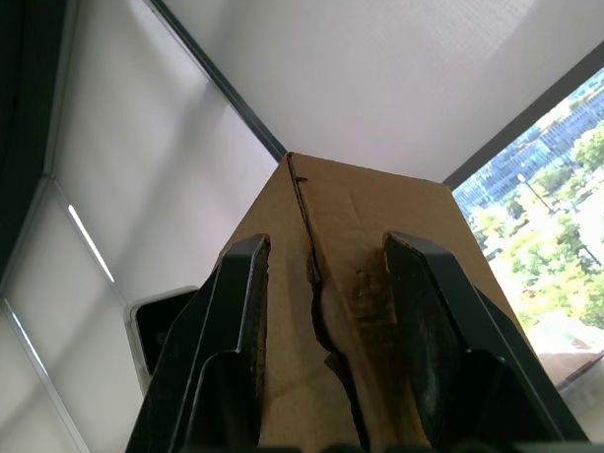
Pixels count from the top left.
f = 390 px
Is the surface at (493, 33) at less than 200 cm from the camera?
Yes.
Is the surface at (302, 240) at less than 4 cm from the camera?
No.
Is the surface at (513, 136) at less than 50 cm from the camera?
No.
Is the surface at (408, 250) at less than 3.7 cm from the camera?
No.
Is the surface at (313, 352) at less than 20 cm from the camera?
Yes.
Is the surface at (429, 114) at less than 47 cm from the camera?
No.
